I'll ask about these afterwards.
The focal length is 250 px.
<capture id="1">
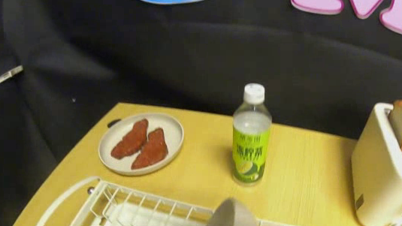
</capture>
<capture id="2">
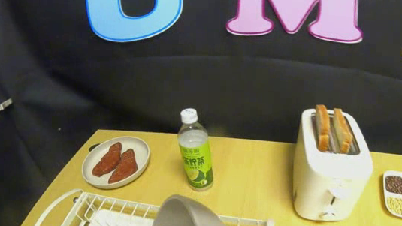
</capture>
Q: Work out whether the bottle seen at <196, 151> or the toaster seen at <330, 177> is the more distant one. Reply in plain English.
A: Comparing the toaster seen at <330, 177> and the bottle seen at <196, 151>, the more distant object is the bottle.
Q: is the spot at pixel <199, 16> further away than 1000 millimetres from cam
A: no
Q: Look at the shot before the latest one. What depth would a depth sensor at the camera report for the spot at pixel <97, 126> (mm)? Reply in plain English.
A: Seen from the camera, the spot at pixel <97, 126> lies at a depth of 668 millimetres.
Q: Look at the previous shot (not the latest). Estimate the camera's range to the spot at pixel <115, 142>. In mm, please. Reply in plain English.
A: Looking through the camera, the spot at pixel <115, 142> is about 568 millimetres away.
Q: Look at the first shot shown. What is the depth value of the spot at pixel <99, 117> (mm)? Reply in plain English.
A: Relative to the camera, the spot at pixel <99, 117> sits at a depth of 883 millimetres.
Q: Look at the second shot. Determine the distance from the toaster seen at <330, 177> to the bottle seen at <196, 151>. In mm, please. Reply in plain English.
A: The toaster seen at <330, 177> and the bottle seen at <196, 151> sit about 254 millimetres from each other.
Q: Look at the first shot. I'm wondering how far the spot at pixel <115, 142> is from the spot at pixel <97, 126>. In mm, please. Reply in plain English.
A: The real-world distance between the spot at pixel <97, 126> and the spot at pixel <115, 142> is approximately 142 millimetres.
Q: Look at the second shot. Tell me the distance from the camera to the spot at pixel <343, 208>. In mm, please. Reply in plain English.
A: The z-distance from the camera to the spot at pixel <343, 208> is 362 millimetres.
